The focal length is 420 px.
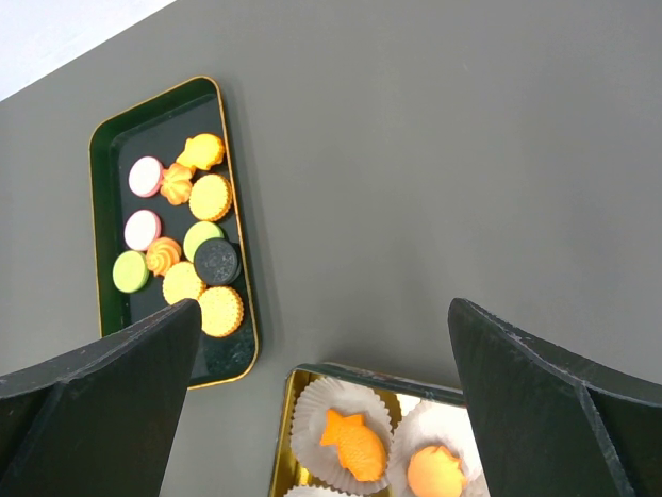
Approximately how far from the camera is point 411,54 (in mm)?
381

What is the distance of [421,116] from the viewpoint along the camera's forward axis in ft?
1.206

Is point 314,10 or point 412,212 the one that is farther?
point 314,10

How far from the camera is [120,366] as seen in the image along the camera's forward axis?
9.4cm

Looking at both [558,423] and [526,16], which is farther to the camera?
[526,16]

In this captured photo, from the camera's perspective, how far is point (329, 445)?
33.5 centimetres

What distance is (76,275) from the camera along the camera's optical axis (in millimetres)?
487

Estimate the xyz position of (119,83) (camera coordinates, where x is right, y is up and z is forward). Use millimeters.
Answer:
(-263, 205, 516)

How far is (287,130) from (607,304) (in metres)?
0.312

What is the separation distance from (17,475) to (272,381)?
323mm

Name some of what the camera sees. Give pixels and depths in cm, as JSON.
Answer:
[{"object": "cookies", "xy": [211, 197], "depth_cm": 41.6}]

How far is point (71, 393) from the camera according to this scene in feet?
0.251

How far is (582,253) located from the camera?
0.305 m

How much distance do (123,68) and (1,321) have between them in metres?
0.353

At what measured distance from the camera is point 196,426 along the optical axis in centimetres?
39.7

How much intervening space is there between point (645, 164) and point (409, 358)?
8.96 inches

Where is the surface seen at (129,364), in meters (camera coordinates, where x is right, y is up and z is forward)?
(-0.047, -0.027, 0.098)

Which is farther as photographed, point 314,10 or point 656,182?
point 314,10
